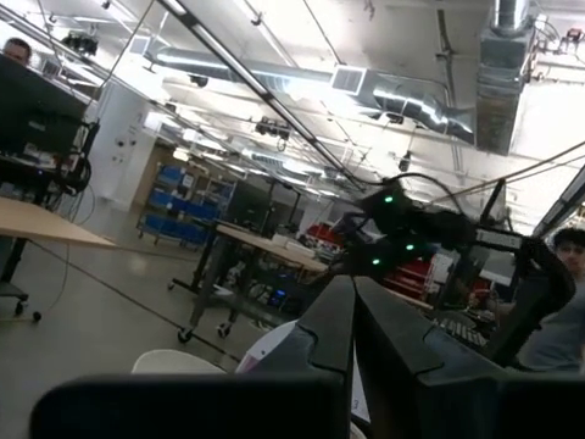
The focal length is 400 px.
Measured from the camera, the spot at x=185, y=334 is 327.7 centimetres away.
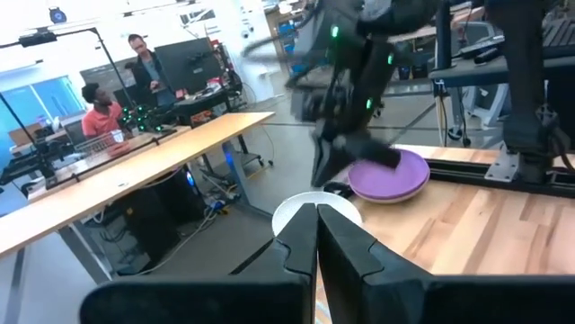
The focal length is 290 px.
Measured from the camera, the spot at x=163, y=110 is 287.2 centimetres away.
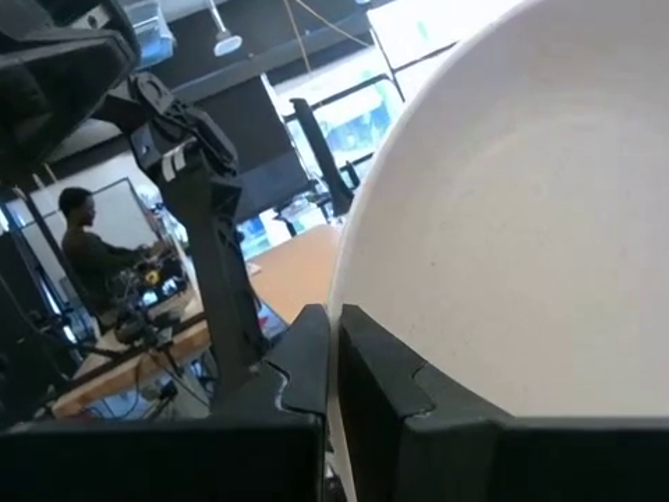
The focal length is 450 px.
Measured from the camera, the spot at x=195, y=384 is 162.0 centimetres away.
